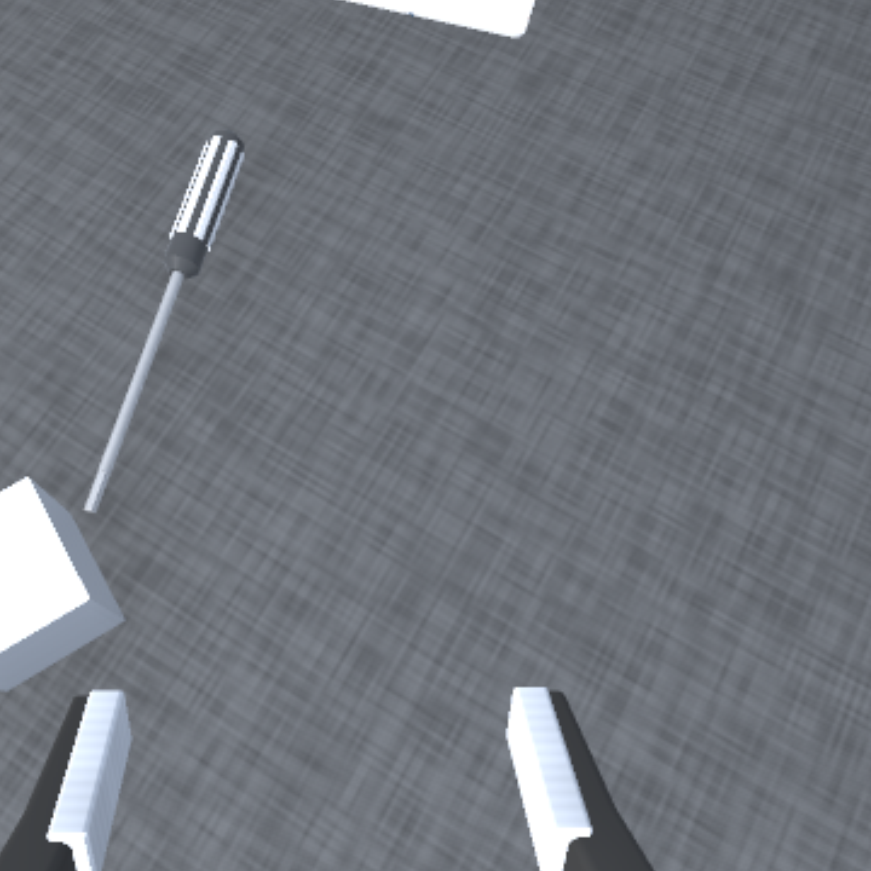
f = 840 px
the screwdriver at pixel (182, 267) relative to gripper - 3.5 cm left, then 3.9 cm up, then 11.4 cm forward
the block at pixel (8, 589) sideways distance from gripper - 6.3 cm left
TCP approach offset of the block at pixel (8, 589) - 3.3 cm
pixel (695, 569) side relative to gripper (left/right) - right
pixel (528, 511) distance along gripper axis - 6.8 cm
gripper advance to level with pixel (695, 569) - 5.6 cm
